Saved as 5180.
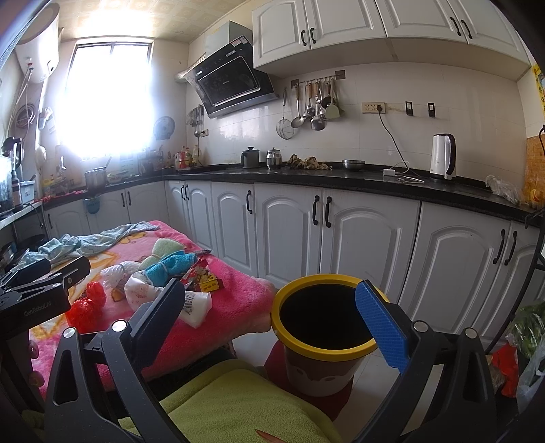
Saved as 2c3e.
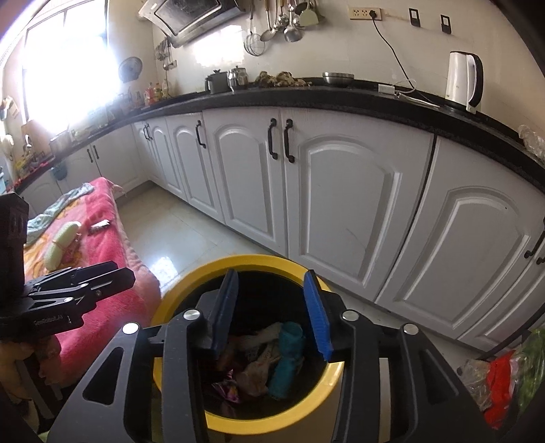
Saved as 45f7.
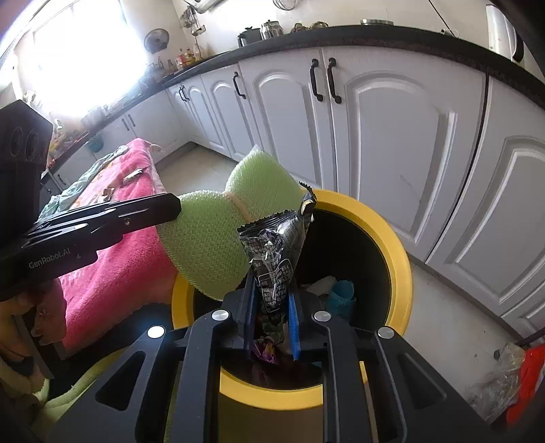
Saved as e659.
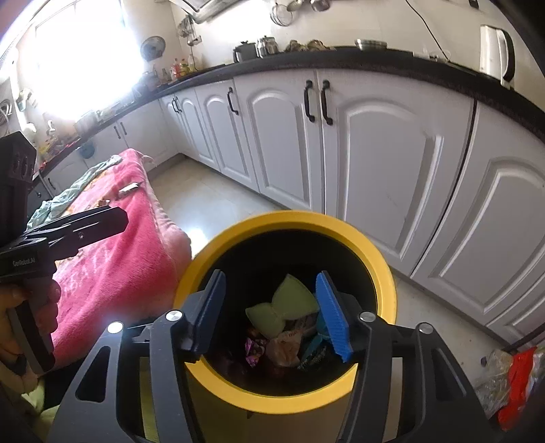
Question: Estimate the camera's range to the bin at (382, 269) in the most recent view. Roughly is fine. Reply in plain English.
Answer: Roughly 22 cm.

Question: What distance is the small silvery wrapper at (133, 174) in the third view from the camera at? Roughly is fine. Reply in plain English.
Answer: Close to 37 cm.

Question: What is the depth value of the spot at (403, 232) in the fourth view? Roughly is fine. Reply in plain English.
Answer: The depth is 53 cm.

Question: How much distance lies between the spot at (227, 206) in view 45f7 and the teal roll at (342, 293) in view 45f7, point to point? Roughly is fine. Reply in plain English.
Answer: 28 cm or so.

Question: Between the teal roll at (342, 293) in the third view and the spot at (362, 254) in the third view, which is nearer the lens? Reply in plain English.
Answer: The spot at (362, 254) in the third view, it seems.

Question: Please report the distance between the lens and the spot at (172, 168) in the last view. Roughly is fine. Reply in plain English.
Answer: The camera is 178 cm from the spot at (172, 168) in the last view.

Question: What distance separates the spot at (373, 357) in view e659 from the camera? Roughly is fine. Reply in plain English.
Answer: That's 5 cm.

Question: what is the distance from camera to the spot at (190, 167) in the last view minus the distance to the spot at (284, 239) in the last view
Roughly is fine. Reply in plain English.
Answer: By about 137 cm.

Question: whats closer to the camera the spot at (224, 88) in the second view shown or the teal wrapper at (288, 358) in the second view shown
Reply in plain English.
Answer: Closer: the teal wrapper at (288, 358) in the second view shown

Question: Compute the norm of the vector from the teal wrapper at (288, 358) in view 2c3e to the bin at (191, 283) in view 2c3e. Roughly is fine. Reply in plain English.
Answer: Best guess: 24 cm.

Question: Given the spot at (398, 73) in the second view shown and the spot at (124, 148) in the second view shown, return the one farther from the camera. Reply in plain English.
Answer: The spot at (124, 148) in the second view shown, by depth.

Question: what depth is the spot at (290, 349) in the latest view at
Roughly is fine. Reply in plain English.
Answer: That's 33 cm.

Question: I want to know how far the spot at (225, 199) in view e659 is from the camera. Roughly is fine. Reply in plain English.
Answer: About 127 cm.

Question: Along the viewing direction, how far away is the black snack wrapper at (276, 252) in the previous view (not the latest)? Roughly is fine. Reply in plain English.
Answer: Approximately 11 cm.

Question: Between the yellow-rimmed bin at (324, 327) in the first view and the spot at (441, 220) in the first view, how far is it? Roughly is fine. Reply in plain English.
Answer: That's roughly 53 cm.

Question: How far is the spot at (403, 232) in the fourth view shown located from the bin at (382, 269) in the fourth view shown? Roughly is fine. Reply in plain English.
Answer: ~40 cm

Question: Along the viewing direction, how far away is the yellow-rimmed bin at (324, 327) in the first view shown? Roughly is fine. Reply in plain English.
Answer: 56 cm.

